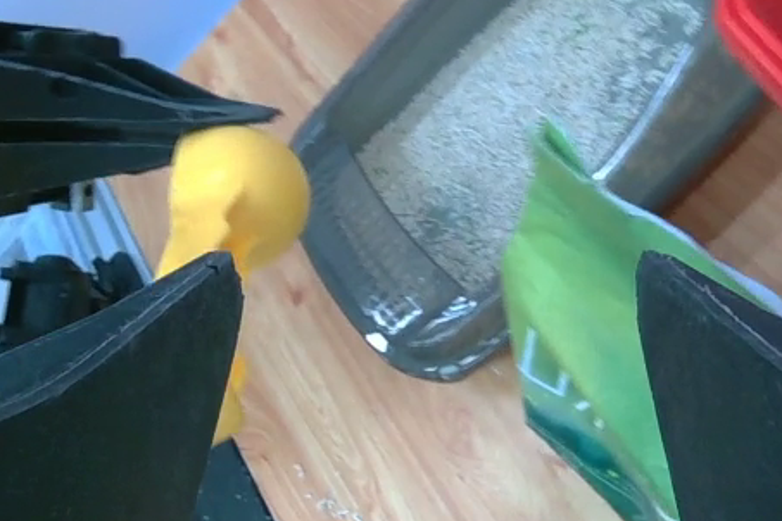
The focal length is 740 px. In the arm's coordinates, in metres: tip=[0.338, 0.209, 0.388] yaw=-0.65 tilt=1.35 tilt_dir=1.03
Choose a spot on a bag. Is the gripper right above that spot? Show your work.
Bag: pixel (570, 364)
Spot straight below the gripper: (609, 392)
Error right in the image ≈ -0.015 m
Error up in the image ≈ 0.012 m
Image right, in the arm's axes = (cos(yaw), sin(yaw)) = (cos(-0.65), sin(-0.65)) = (0.796, -0.605)
Image up, in the arm's axes = (-sin(yaw), cos(yaw)) = (0.605, 0.796)
Move = error right × image right + error up × image up = -0.015 × (0.796, -0.605) + 0.012 × (0.605, 0.796) = (-0.005, 0.019) m
Target = tip + move = (0.338, 0.209) + (-0.005, 0.019) = (0.333, 0.228) m
Length of the move = √((-0.005)² + 0.019²) = 0.01965 m
Lined up (within 0.02 m)? 0.01965 < 0.02, so yes
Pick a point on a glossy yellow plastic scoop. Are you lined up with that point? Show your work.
Glossy yellow plastic scoop: pixel (239, 180)
Spot straight below the gripper: (609, 392)
Error right in the image ≈ -0.105 m
Error up in the image ≈ 0.069 m
Image right, in the arm's axes = (cos(yaw), sin(yaw)) = (cos(-0.65), sin(-0.65)) = (0.796, -0.605)
Image up, in the arm's axes = (-sin(yaw), cos(yaw)) = (0.605, 0.796)
Move = error right × image right + error up × image up = -0.105 × (0.796, -0.605) + 0.069 × (0.605, 0.796) = (-0.042, 0.118) m
Target = tip + move = (0.338, 0.209) + (-0.042, 0.118) = (0.296, 0.327) m
Length of the move = √((-0.042)² + 0.118²) = 0.125 m
Lined up (within 0.02 m)? 0.125 ≥ 0.02, so no
